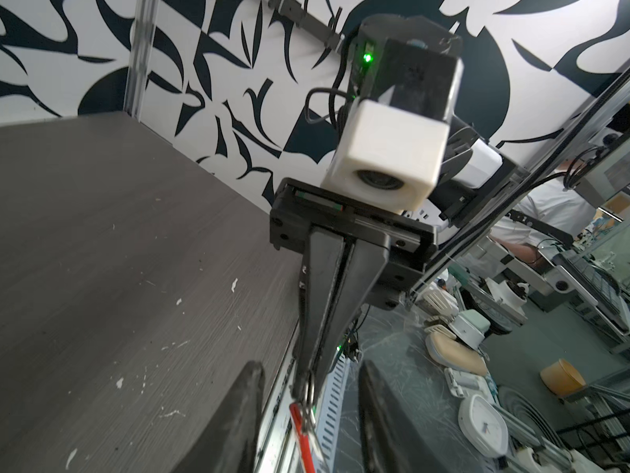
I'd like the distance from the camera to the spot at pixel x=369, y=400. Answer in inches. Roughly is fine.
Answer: Roughly 3 inches from the viewpoint.
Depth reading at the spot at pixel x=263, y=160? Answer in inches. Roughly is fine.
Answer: It's 31 inches away.
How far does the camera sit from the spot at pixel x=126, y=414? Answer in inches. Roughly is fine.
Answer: The depth is 13 inches.
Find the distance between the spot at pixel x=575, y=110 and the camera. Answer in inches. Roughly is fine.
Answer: Its depth is about 22 inches.
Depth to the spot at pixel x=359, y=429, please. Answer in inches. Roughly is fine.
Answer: That's 3 inches.
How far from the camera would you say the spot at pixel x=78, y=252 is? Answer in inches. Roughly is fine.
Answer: The depth is 17 inches.
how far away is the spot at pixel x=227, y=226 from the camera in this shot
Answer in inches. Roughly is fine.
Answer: 26 inches from the camera.
